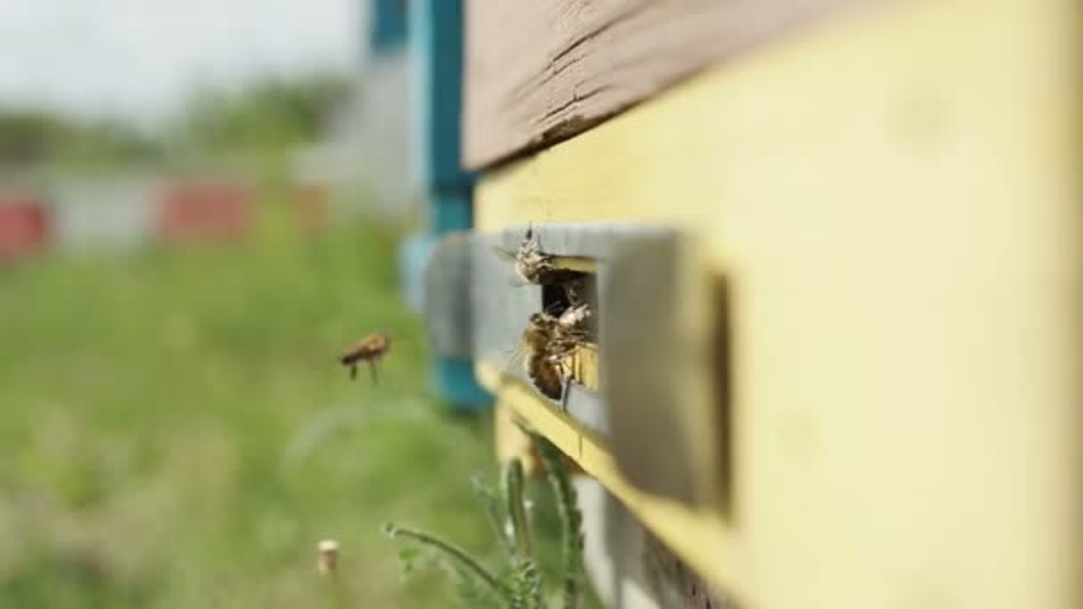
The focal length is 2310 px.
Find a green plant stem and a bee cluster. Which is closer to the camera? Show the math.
Green plant stem: at (449, 552), depth ≈ 57.1 cm
Bee cluster: at (551, 324), depth ≈ 50.2 cm
Compare the depths: 50.2 < 57.1
Closer: bee cluster
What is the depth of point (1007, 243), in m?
0.334
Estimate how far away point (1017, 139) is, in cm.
33.3
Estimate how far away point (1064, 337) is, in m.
0.327
